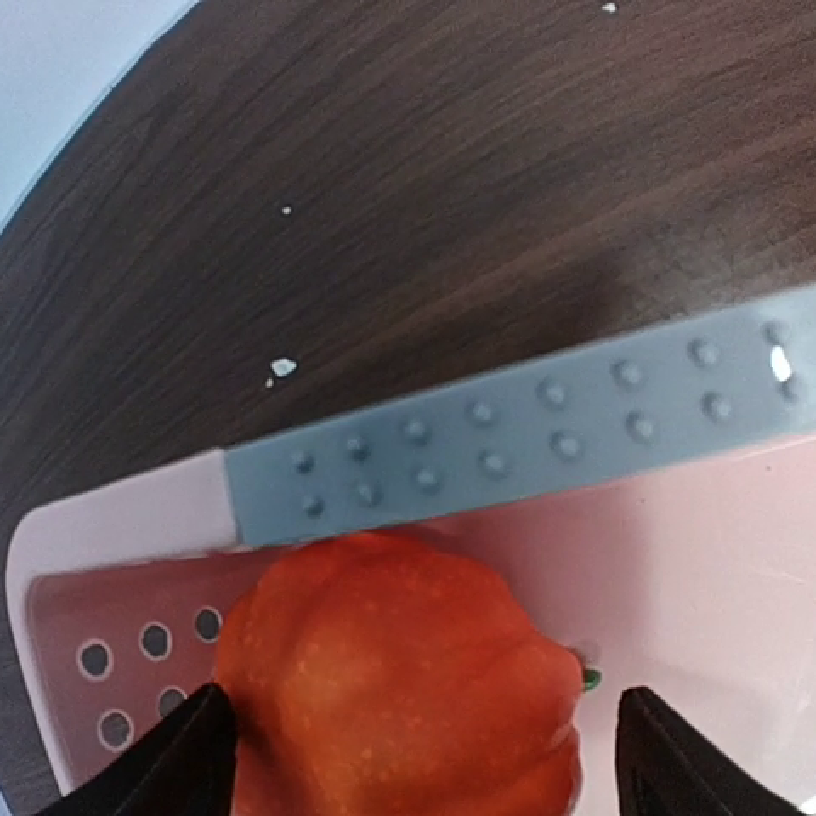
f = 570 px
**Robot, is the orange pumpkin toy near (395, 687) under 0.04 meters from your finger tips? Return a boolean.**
true

